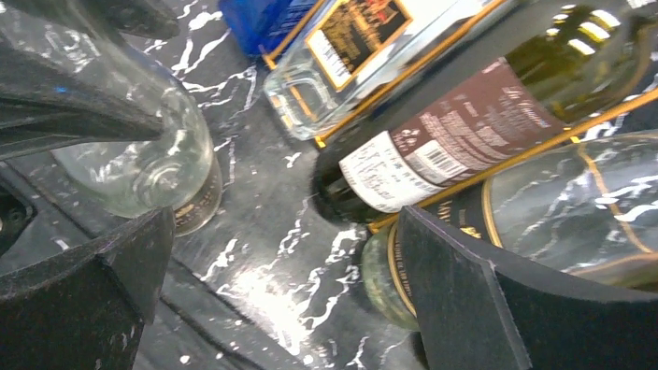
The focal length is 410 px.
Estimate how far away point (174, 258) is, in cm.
36.0
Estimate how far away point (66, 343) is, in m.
0.078
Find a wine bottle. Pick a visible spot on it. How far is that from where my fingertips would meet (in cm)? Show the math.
Where the fingertips would meet: pixel (268, 211), depth ≈ 14.9 cm
Wine bottle: pixel (550, 64), depth ≈ 19.0 cm
Forward = object depth - fingertip depth = 19.0 - 14.9 = 4.1 cm
Right of the fingertips ≈ 13.0 cm
Down from the fingertips ≈ -6.4 cm
Total distance = √(forward² + right² + down²) = √(4.1² + 13.0² + (-6.4)²) = 15.1 cm
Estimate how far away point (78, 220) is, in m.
0.372
